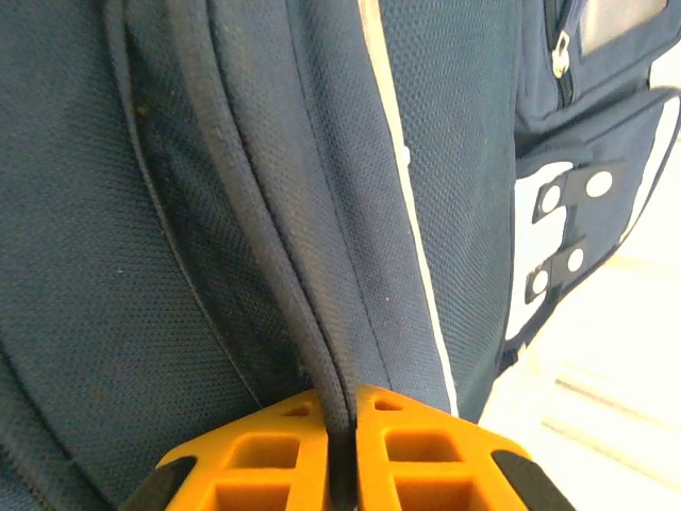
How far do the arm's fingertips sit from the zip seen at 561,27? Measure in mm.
187 mm
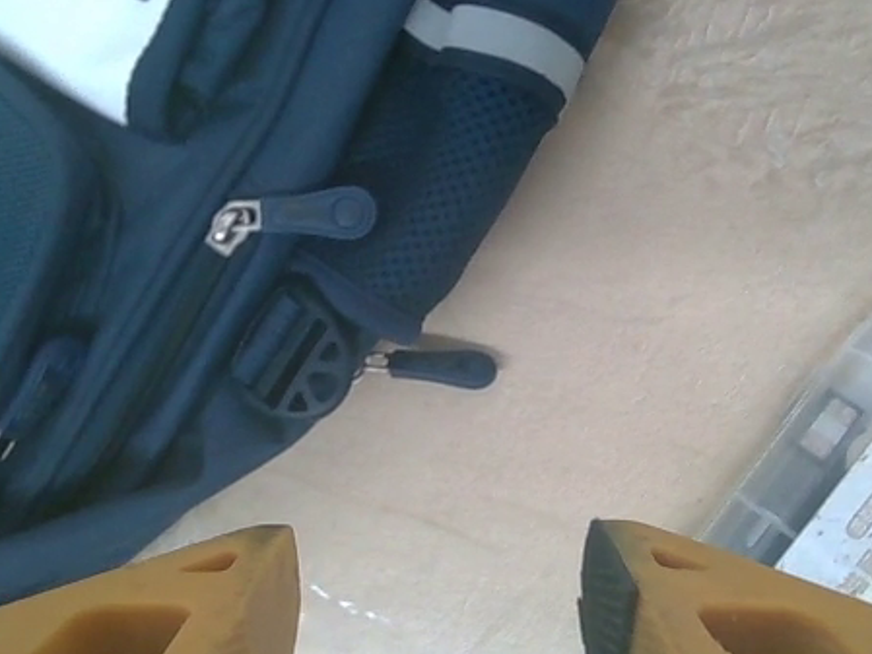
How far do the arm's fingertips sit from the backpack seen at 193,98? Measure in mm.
132 mm
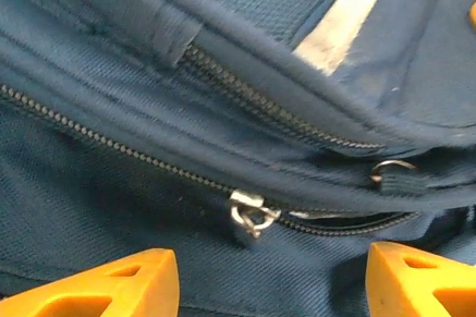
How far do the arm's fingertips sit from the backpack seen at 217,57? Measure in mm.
48 mm
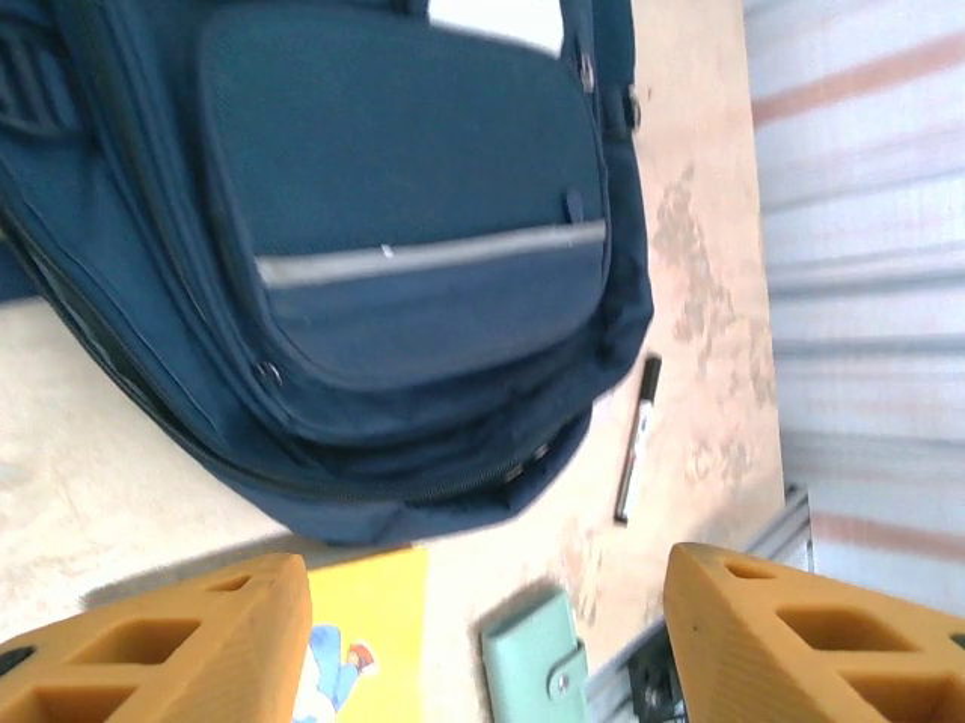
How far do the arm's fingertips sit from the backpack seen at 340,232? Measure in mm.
168 mm
